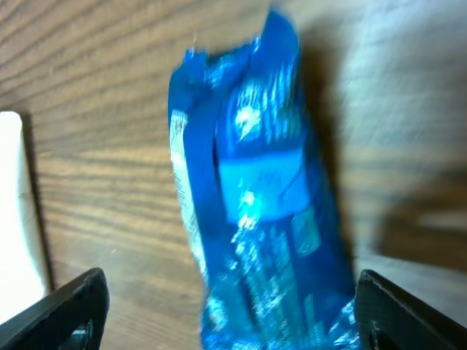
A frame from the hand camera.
**At what distance from the camera does the crinkled blue packet appear, in mm?**
82 mm

**By how much, and which way, is the crinkled blue packet off to the side of the gripper, in mm?**
7 mm to the right

**Homework: in the wrist camera image, how far above or below the gripper axis is the crinkled blue packet, in mm?**
30 mm up

